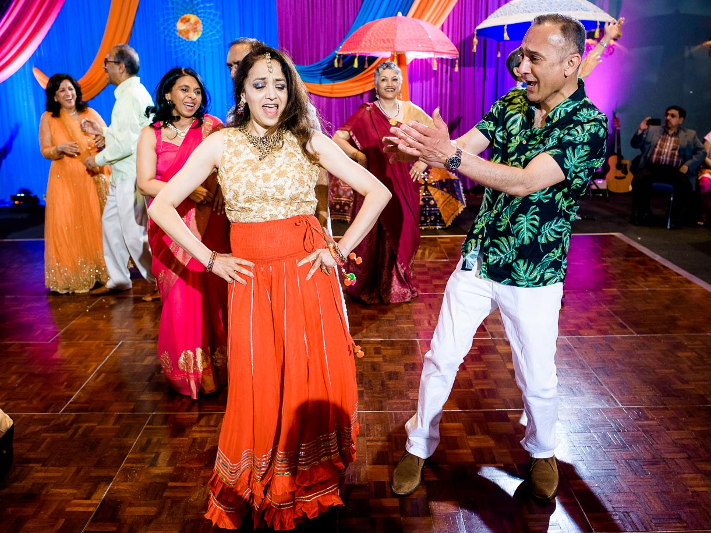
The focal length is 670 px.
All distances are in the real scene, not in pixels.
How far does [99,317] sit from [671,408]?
3.38m

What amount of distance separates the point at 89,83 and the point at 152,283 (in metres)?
4.15

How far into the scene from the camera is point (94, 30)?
26.4 ft

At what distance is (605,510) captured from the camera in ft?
7.66

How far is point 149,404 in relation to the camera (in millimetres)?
3195

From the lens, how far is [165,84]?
10.2 feet

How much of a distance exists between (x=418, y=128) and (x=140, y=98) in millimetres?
3097

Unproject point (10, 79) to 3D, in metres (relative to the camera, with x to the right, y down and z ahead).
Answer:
(-4.07, -2.21, 8.16)

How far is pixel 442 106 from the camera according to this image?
8.42 m

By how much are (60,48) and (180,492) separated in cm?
710

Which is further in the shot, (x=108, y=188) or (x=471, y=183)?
(x=471, y=183)

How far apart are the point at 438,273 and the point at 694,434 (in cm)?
265

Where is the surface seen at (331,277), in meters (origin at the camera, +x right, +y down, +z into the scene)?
(-0.08, 0.04, 2.27)

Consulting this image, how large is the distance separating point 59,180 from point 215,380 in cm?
253

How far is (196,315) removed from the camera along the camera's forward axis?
3186mm

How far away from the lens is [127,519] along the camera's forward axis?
236cm

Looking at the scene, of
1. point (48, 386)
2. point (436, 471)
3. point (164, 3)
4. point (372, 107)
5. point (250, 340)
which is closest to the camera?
point (250, 340)

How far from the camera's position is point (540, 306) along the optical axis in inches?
88.2

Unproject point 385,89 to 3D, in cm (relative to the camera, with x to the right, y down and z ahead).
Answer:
(19, -111, 421)

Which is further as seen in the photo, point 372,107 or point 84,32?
point 84,32

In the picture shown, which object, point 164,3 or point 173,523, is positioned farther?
point 164,3

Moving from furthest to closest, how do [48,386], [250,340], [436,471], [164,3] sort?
1. [164,3]
2. [48,386]
3. [436,471]
4. [250,340]

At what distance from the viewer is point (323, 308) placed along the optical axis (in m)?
2.23
